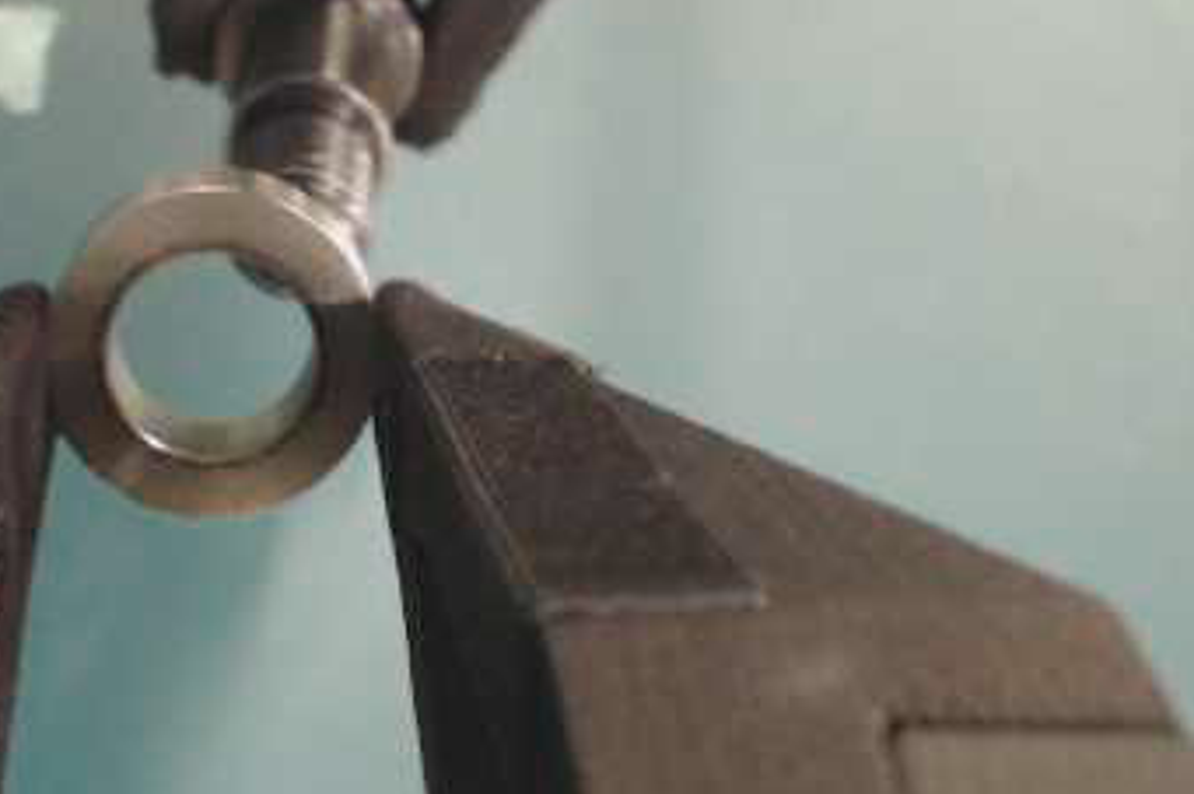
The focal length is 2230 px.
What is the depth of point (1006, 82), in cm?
30.1
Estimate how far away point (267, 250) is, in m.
0.157
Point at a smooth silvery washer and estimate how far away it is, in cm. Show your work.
Location: (208, 466)
Endpoints: (211, 169), (211, 512)
Span in pixels = 512 - 169 = 343 px
Actual span ≈ 2.5 cm
Depth = focal length × actual span / span in pixels = 2230 × 2.5 / 343 = 16.3 cm
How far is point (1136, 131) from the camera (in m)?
0.305
